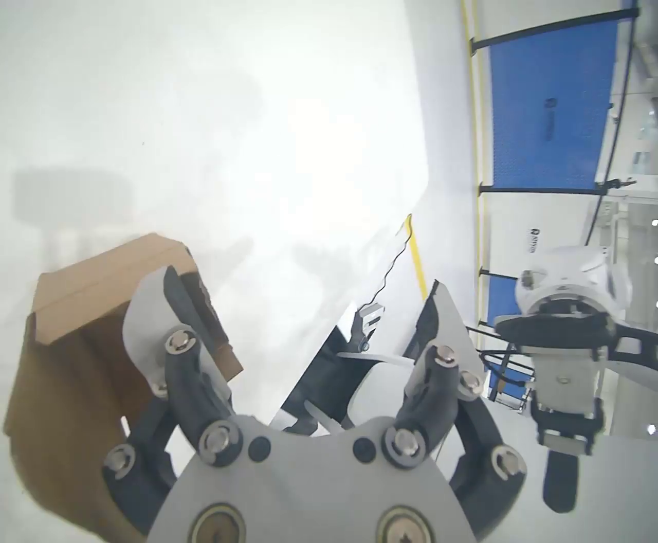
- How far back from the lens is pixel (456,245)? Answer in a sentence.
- That's 2665 millimeters.
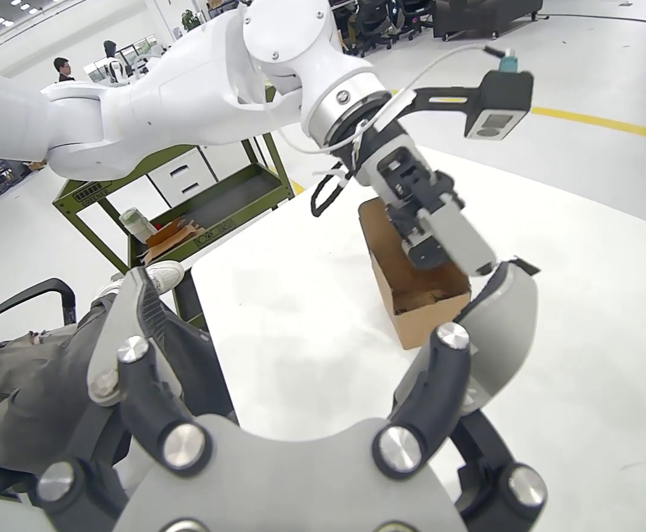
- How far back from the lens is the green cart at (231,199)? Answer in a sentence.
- That's 1120 millimeters.
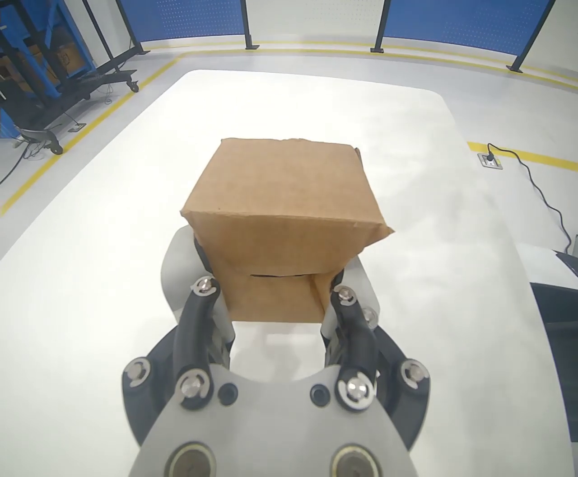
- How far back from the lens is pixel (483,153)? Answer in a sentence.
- That's 1218 millimeters.
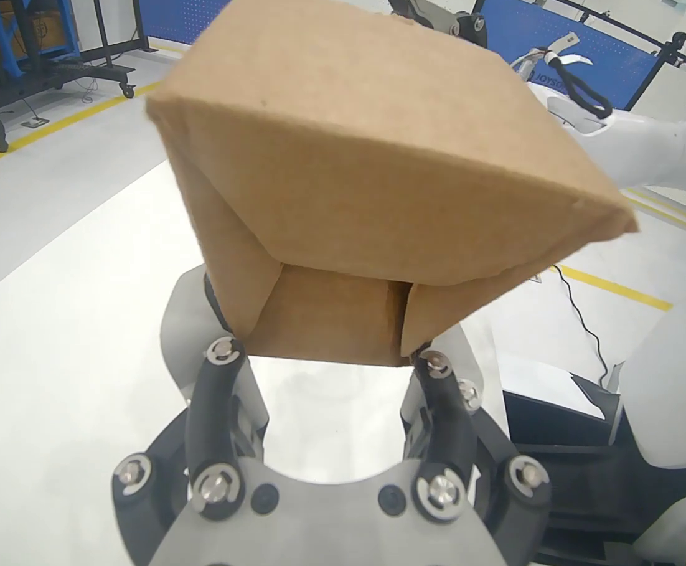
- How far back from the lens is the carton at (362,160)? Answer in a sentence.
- That's 47 millimeters.
